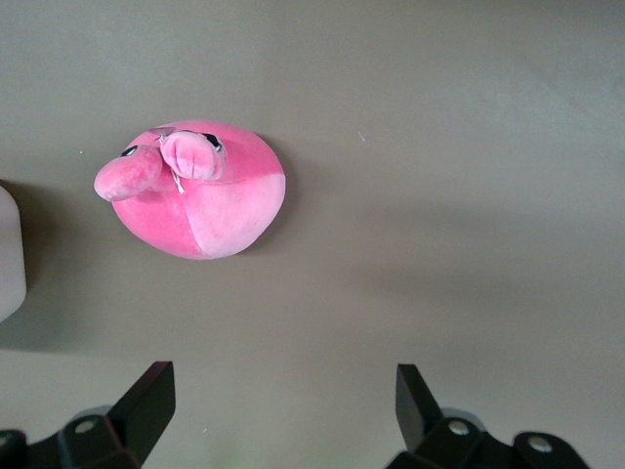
Distance between end-effector fingertips and the toy near x=196, y=188 in inches? Answer in JSON. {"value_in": 9.3}
